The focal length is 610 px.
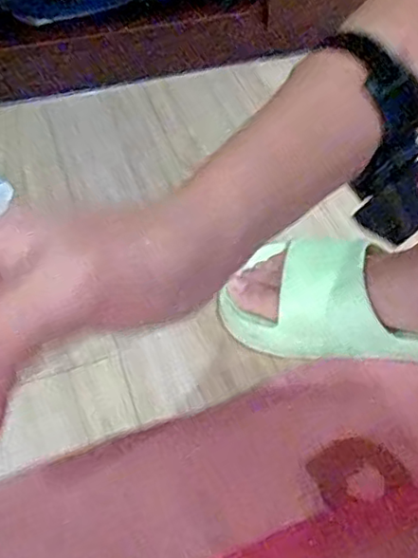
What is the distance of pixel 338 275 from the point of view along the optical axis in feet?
1.721

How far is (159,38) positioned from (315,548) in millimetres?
734

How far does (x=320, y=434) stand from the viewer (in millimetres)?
285

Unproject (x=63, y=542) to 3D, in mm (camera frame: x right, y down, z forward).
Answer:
(-52, 94, 239)

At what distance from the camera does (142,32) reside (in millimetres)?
809

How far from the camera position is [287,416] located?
0.955 ft

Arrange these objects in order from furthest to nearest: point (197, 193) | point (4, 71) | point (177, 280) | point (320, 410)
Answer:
1. point (4, 71)
2. point (320, 410)
3. point (197, 193)
4. point (177, 280)

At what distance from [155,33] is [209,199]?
64.6 centimetres

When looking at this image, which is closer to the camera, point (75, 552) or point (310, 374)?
point (75, 552)

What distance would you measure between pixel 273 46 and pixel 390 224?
62.7 centimetres

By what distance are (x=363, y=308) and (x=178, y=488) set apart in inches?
12.15

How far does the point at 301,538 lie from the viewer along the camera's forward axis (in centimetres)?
23.5

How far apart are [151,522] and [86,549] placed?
0.024 meters

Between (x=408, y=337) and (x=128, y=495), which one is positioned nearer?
(x=128, y=495)

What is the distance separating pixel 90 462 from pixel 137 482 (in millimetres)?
21

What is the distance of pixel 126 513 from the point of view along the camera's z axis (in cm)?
24.8

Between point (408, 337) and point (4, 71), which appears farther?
point (4, 71)

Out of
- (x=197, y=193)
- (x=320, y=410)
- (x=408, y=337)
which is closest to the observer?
(x=197, y=193)

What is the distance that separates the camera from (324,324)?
529mm

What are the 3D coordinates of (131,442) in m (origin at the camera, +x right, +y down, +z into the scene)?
(-0.032, 0.068, 0.270)

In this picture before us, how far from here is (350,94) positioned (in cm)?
29.1

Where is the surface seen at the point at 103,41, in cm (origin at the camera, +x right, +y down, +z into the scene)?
(-13.8, -31.5, 80.6)

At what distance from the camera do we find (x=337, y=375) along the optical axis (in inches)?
12.55
